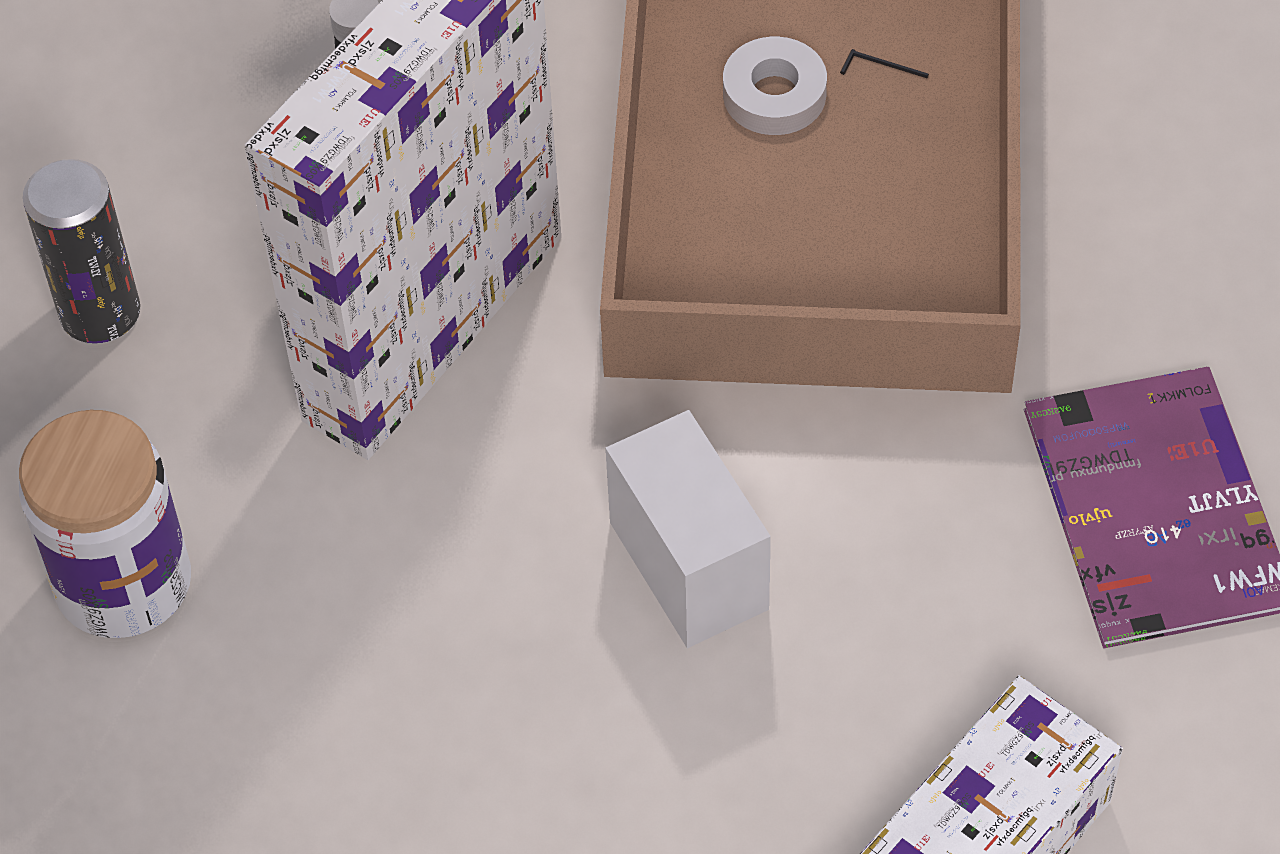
<question>Is the spot at pixel (183, 107) out past 5 m from the camera?</question>
<answer>No.</answer>
<question>Is the spot at pixel (1245, 273) out past 1.5 m from the camera?</question>
<answer>Yes.</answer>
<question>Is the spot at pixel (449, 191) out past 1 m from the camera?</question>
<answer>Yes.</answer>
